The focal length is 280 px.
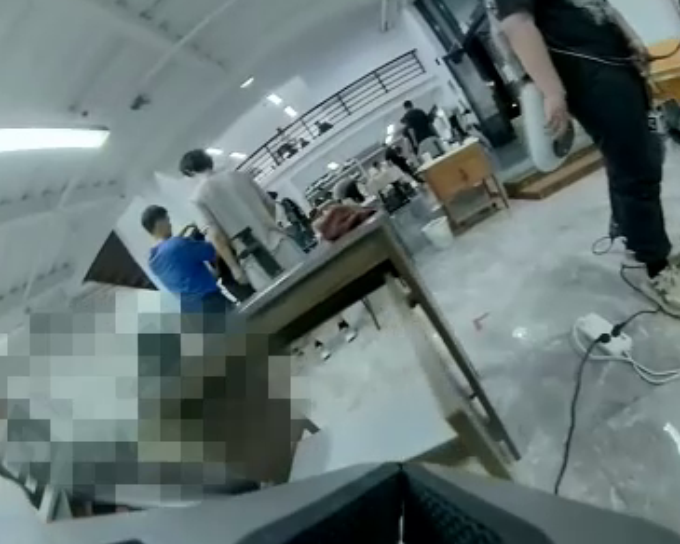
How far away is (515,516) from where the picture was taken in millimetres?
42

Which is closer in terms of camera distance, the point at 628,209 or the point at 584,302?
the point at 628,209

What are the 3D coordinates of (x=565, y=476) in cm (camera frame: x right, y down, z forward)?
(55.9, 50.9, 44.2)

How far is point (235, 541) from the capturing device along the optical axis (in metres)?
0.044

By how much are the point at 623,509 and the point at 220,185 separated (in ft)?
7.944

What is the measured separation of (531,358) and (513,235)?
54.27 inches

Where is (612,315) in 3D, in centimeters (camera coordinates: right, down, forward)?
(100.9, 12.0, 74.0)

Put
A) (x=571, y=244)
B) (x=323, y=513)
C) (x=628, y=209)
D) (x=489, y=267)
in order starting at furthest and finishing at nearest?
(x=489, y=267)
(x=571, y=244)
(x=628, y=209)
(x=323, y=513)

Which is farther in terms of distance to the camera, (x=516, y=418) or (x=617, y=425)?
(x=516, y=418)

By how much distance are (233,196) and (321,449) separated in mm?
1683

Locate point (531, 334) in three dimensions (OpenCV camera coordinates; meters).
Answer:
(0.792, 0.238, 0.969)

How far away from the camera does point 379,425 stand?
79.8 centimetres

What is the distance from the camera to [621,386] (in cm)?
51.6

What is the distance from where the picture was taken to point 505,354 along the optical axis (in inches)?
38.47

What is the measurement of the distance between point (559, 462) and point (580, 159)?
307.2 cm

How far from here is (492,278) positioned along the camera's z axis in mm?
1575

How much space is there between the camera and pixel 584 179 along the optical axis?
2.025 meters

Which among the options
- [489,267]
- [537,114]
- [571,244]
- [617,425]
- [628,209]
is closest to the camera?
[617,425]

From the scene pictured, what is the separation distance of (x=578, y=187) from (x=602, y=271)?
61.12 inches

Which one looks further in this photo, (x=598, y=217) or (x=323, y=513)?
(x=598, y=217)

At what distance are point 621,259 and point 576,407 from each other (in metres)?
0.869

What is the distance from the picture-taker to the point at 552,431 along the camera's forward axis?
0.575 meters

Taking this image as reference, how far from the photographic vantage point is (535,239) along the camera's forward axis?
1659mm
